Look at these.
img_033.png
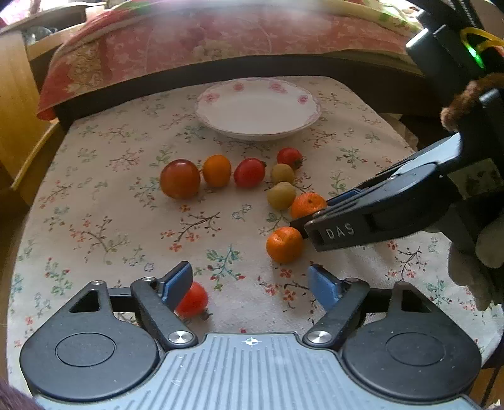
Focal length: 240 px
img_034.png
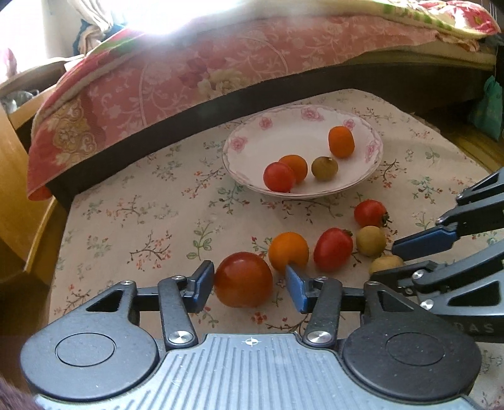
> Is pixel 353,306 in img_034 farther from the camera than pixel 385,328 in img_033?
Yes.
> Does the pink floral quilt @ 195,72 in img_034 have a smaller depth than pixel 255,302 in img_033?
No.
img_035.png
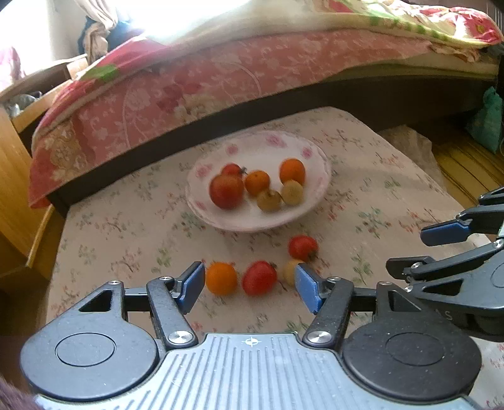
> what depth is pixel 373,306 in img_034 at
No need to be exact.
3 inches.
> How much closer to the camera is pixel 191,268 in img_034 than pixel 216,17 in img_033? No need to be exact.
5 inches.
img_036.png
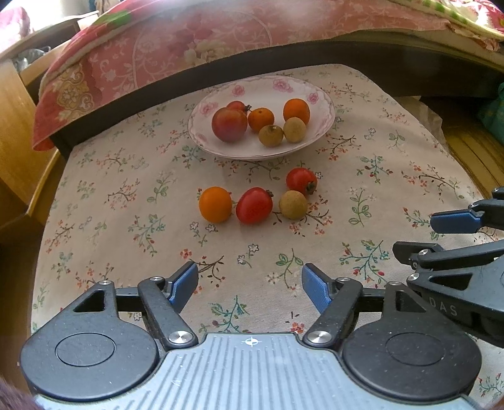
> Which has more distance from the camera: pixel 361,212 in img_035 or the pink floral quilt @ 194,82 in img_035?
The pink floral quilt @ 194,82 in img_035.
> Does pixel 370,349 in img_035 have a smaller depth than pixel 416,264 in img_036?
Yes.
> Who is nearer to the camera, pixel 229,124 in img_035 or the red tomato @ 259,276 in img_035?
The red tomato @ 259,276 in img_035.
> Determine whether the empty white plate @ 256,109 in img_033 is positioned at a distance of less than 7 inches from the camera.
No.
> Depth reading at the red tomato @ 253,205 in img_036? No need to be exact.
8 inches.
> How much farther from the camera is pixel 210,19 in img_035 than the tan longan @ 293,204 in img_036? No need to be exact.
4 inches.
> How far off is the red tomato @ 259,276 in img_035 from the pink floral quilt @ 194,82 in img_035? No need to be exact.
13 inches.
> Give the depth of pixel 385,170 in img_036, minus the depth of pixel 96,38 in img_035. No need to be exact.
-50 inches.
